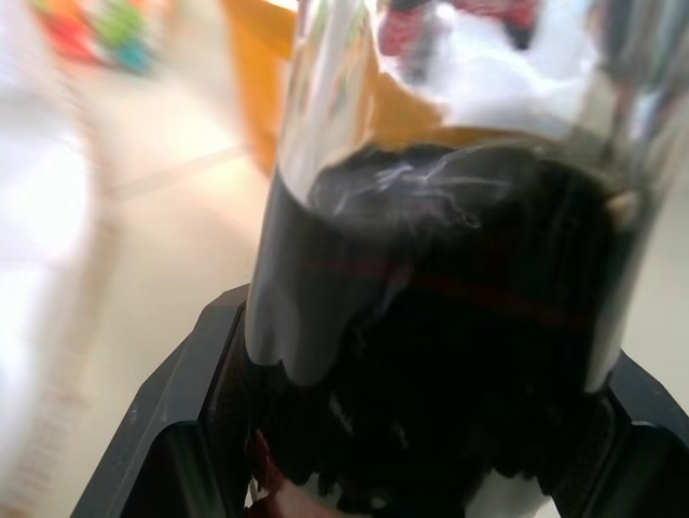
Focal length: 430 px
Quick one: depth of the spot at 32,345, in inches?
Around 5.4in.
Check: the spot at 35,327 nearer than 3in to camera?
no
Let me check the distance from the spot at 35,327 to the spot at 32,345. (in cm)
They're about 0.6cm apart.
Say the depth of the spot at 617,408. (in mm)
62mm, roughly.
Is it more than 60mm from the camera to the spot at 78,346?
yes
